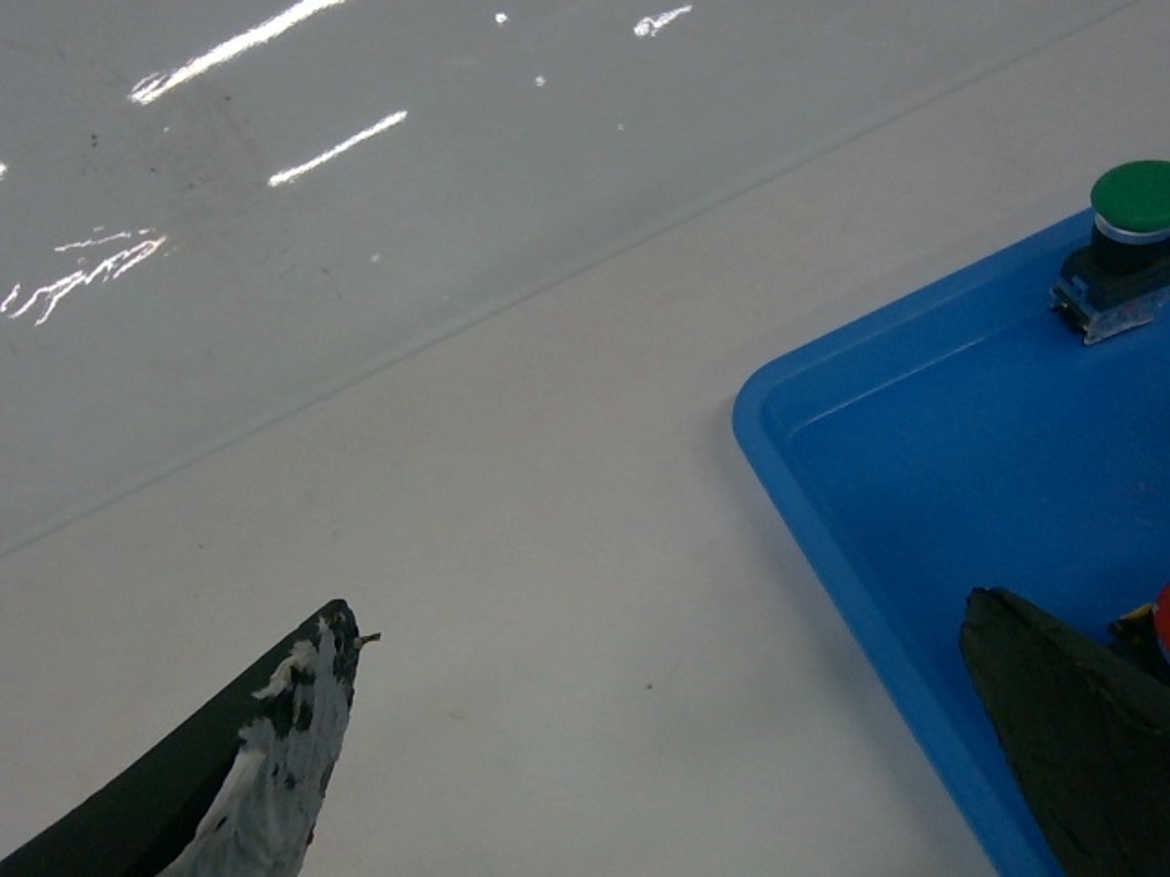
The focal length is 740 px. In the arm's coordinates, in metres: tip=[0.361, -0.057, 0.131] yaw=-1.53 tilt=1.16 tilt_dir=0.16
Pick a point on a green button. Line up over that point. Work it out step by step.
Green button: pixel (1132, 200)
Spot straight below the gripper: (804, 835)
Offset right in the picture ≈ 0.168 m
Offset up in the picture ≈ 0.204 m
Picture right, in the arm's axes = (cos(yaw), sin(yaw)) = (cos(-1.53), sin(-1.53)) = (0.041, -0.999)
Picture up, in the arm's axes = (-sin(yaw), cos(yaw)) = (0.999, 0.041)
Move = offset right × picture right + offset up × picture up = 0.168 × (0.041, -0.999) + 0.204 × (0.999, 0.041) = (0.211, -0.159) m
Goal = tip + move = (0.361, -0.057) + (0.211, -0.159) = (0.572, -0.216) m
Length of the move = √(0.211² + (-0.159)²) = 0.264 m
Already lined up (within 0.02 m)? 0.264 ≥ 0.02, so no
